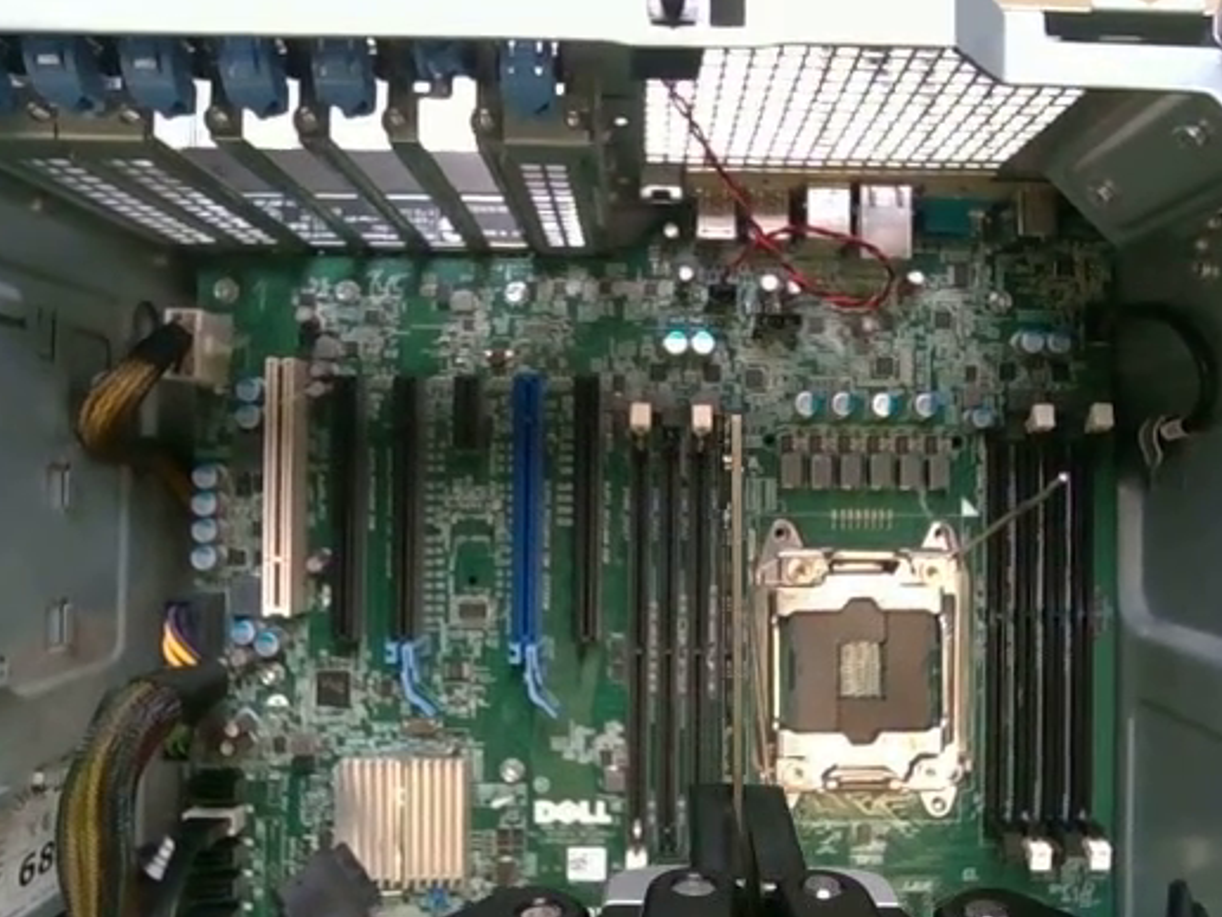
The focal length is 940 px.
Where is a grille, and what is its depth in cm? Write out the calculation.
Location: (777, 107)
Opposite edges: (689, 106), (1061, 113)
Span in the image = sqrt((1061 - 689)^2 + (113 - 106)^2) = 372 px
Physical span ≈ 10.0 cm
Depth = focal length * physical span / span in the image = 940 * 10.0 / 372 = 25.3 cm
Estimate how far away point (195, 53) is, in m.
0.21
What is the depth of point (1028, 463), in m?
0.33
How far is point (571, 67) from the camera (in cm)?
21.4
